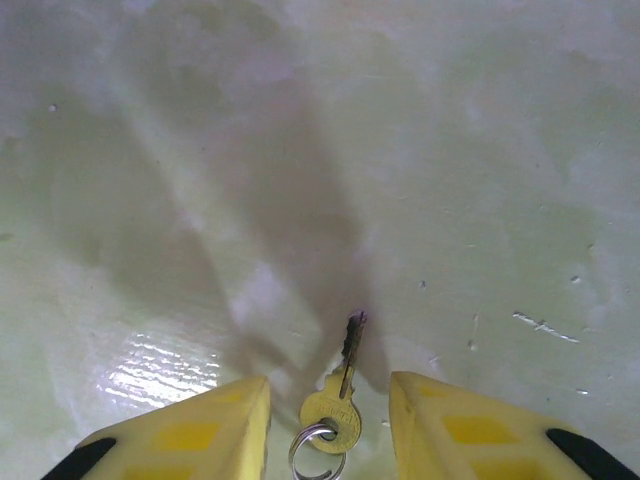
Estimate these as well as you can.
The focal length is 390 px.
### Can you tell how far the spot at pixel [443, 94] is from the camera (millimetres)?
Maybe 97 millimetres.

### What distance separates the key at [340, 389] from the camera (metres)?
Roughly 0.095 metres.

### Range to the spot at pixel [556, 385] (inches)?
Approximately 3.7 inches.

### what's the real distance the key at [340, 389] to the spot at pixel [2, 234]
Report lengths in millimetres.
Approximately 99 millimetres.

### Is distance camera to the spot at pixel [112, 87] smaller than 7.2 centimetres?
No.

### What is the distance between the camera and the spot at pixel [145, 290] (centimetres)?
I'd estimate 10.1 centimetres.

